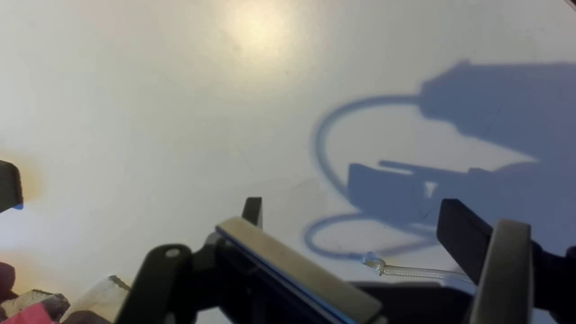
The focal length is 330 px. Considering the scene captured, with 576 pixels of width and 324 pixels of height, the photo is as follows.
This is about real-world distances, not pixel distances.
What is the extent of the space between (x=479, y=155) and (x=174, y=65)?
245 mm

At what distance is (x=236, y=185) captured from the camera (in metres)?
0.30

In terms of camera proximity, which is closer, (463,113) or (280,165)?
(463,113)

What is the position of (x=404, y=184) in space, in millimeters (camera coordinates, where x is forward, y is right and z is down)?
(261, 91, 16)

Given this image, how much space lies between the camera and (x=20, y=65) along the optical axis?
0.30 metres

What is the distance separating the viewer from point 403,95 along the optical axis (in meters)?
0.24

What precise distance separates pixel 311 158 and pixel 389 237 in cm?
9.5

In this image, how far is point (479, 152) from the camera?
0.788 ft

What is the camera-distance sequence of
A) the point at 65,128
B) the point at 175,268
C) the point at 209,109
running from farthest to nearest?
the point at 65,128 → the point at 209,109 → the point at 175,268

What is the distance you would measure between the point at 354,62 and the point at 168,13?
0.484ft

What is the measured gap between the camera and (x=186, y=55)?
264mm

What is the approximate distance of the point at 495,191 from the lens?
0.808 ft

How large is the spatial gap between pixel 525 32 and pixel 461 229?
0.511ft

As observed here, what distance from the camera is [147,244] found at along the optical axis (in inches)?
13.42

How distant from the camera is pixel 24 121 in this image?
318 mm

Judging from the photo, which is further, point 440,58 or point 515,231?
point 440,58

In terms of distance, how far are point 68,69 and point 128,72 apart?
58 mm

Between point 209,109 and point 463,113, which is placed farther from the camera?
point 209,109

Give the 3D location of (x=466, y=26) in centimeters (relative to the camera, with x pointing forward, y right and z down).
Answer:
(21.5, 11.5, -8.9)

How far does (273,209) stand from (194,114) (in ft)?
0.35

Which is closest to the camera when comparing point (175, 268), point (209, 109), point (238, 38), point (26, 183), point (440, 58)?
point (175, 268)

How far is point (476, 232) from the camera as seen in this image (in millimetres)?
119

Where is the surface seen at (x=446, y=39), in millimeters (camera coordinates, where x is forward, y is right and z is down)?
(220, 105, -83)
